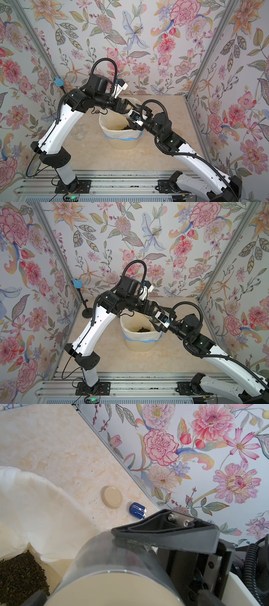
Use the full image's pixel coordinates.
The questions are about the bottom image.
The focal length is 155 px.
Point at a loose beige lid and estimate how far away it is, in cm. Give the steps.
Location: (112, 496)
Edge pixels: (111, 485), (111, 508)
Size in the image = 508 - 485 = 23 px
True size ≈ 8.6 cm
Depth = focal length × true size / size in the image = 155 × 8.6 / 23 = 58.0 cm
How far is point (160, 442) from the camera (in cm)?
62.5
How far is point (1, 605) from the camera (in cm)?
34.1
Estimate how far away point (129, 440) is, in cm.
69.6
